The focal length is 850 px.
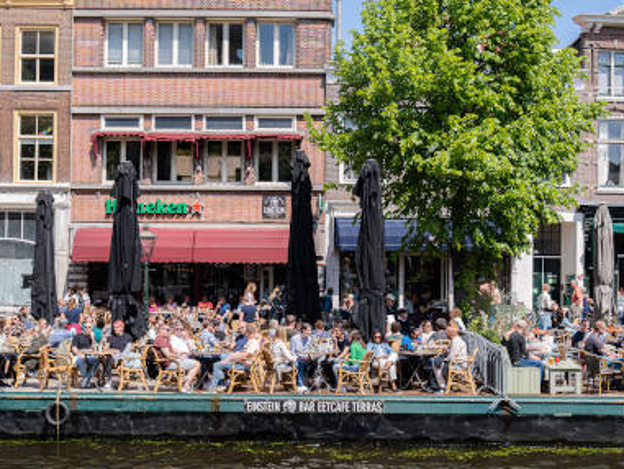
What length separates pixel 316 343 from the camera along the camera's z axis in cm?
1488

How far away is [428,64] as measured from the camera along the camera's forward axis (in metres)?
20.6

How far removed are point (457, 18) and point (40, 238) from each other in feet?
36.8

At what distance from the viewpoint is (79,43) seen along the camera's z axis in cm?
2716

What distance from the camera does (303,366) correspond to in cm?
1406

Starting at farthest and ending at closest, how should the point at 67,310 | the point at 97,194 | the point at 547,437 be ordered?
the point at 97,194, the point at 67,310, the point at 547,437

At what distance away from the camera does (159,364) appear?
574 inches

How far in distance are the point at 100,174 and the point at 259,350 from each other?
15.0 metres

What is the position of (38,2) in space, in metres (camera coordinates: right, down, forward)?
(-8.67, -7.35, 27.12)

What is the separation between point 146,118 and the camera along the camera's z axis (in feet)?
89.2

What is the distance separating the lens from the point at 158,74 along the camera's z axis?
2713cm

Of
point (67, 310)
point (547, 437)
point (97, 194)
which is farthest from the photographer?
point (97, 194)

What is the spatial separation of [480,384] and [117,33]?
18.1m

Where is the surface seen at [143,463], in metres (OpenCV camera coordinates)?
(-2.38, 3.23, 12.00)

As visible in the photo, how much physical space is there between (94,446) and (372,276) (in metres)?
5.40

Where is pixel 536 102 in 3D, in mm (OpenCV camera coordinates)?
(5548, -3259, 21156)

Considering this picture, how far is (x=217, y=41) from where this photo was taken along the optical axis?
90.4 feet

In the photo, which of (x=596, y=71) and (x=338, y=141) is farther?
(x=596, y=71)

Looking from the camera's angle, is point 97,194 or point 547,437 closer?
point 547,437

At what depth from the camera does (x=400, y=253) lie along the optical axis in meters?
25.4

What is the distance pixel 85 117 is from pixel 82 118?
120 millimetres

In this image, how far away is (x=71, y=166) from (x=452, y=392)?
17.2m

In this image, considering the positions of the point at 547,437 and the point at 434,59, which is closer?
the point at 547,437
